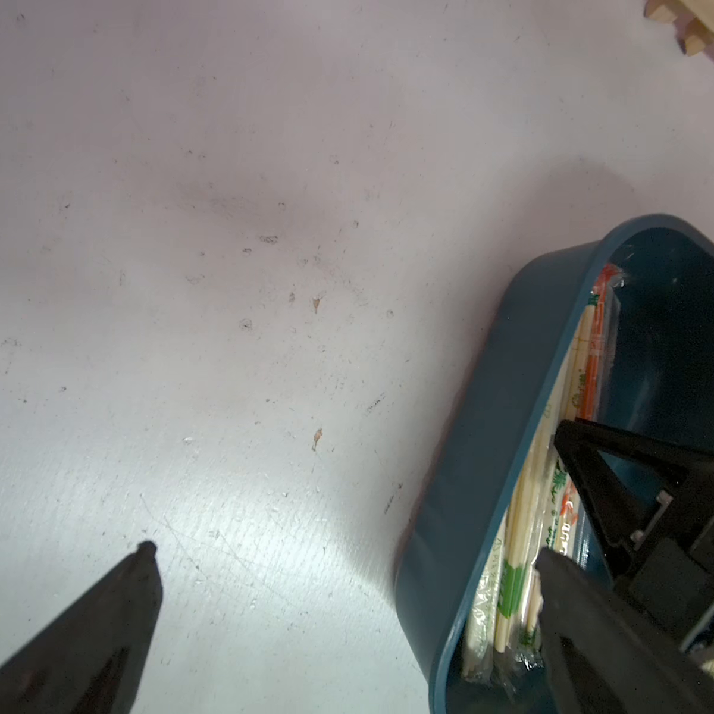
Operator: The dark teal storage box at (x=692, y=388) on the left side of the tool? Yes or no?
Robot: No
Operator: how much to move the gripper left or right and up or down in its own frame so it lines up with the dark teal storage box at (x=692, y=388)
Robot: 8.8 in right and 1.8 in down
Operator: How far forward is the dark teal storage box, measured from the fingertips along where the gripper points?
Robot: About 6.1 in
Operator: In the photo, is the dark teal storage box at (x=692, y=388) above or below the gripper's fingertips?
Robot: Above
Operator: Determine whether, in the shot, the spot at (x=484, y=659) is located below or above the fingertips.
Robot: Below
